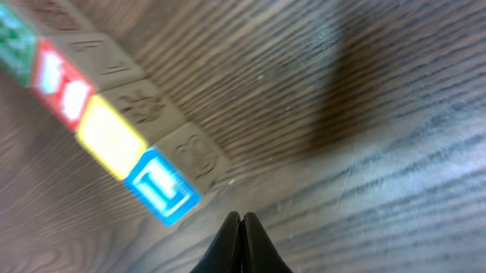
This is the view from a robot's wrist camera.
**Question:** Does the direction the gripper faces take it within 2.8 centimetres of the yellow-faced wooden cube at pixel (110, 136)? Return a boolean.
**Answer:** False

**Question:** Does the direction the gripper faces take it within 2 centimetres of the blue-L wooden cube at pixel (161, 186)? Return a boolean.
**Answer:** False

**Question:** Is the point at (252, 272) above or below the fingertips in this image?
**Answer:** Below

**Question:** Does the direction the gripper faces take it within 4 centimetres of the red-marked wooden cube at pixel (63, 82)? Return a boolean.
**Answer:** False

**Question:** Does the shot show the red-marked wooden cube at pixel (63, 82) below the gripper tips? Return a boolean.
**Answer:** False

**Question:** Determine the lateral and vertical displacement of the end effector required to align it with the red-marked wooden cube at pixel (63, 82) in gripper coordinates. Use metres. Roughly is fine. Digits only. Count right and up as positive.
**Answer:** (-0.07, 0.05)

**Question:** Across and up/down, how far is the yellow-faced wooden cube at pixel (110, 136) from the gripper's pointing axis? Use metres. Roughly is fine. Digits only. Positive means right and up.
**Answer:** (-0.05, 0.03)

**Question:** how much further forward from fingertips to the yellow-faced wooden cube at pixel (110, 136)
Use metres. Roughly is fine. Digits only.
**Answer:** 0.02

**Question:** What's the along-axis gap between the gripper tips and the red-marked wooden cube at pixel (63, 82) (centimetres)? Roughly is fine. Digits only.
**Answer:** 3

